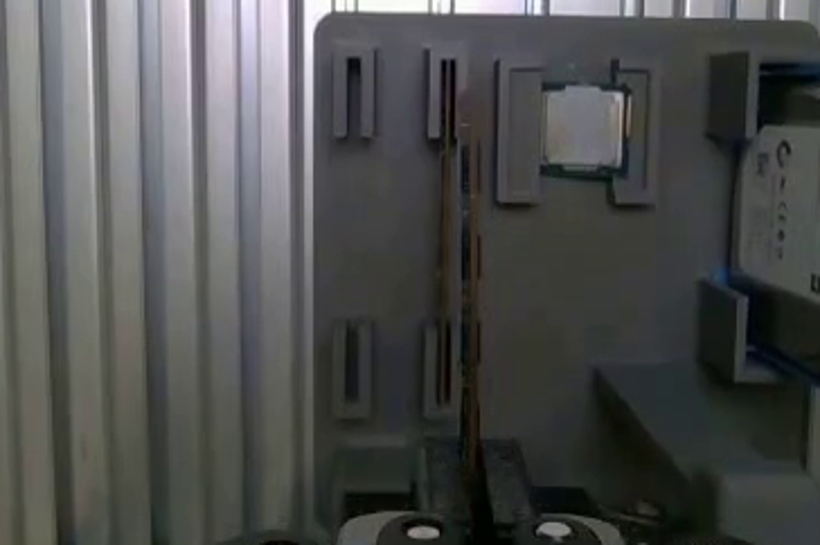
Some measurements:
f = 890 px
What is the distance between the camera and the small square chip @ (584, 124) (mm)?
351 mm
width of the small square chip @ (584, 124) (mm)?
31 mm
